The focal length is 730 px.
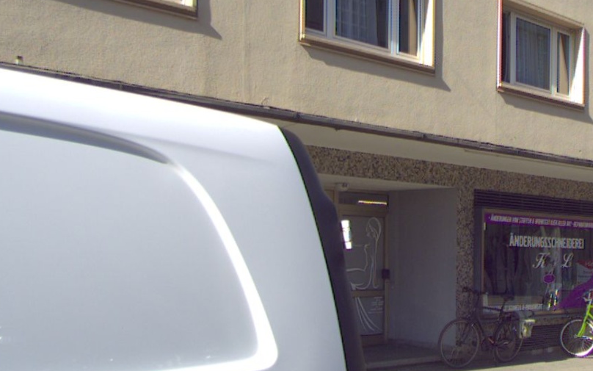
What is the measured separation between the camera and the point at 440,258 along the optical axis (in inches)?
427

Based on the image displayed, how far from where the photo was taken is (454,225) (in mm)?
10699

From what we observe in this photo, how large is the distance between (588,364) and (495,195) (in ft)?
9.37

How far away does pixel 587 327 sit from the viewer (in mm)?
11800

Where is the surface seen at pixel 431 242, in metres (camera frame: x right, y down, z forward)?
(2.17, 0.84, 11.02)

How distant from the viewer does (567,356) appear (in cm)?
1099

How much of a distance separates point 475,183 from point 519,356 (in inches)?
107

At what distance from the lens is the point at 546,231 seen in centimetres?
1252

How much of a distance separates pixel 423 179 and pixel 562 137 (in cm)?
339

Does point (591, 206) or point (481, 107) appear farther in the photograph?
point (591, 206)

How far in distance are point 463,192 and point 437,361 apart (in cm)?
247

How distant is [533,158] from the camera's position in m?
10.5

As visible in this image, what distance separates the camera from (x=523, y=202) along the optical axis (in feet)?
37.9

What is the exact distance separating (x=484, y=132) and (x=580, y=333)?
11.7 ft

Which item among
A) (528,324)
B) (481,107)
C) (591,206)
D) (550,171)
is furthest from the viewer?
(591,206)

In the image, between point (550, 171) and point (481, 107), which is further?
point (550, 171)

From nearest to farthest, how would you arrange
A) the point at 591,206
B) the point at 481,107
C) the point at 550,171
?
the point at 481,107
the point at 550,171
the point at 591,206

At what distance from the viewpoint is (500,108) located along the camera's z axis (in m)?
11.3

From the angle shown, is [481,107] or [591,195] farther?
[591,195]

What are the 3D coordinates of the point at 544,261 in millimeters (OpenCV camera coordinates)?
(4178, 1188, 11525)

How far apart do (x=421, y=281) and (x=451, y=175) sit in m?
1.69

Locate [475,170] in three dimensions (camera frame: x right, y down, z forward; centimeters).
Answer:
(283, -23, 1096)

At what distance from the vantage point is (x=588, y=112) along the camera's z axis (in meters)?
12.6
